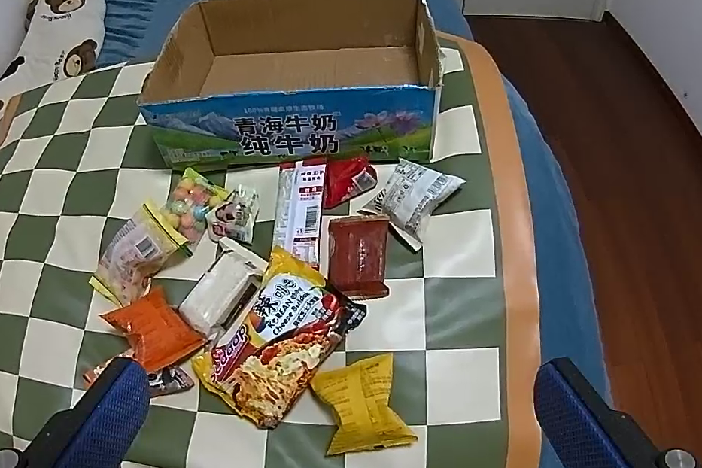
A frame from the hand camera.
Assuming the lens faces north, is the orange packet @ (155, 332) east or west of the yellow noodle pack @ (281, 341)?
west
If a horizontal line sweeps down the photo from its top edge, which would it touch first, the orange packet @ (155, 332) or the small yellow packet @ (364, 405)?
the orange packet
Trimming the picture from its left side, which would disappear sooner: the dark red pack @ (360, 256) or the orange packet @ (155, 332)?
the orange packet
